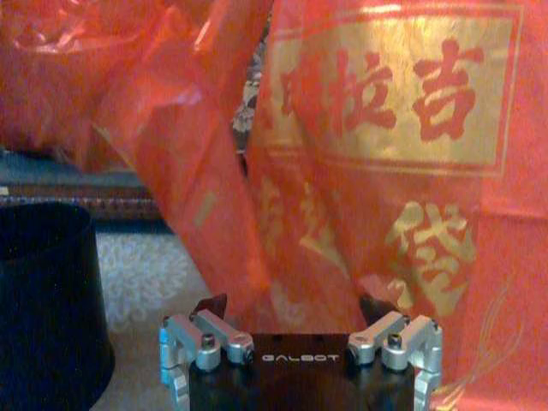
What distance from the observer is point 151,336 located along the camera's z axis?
61.9 cm
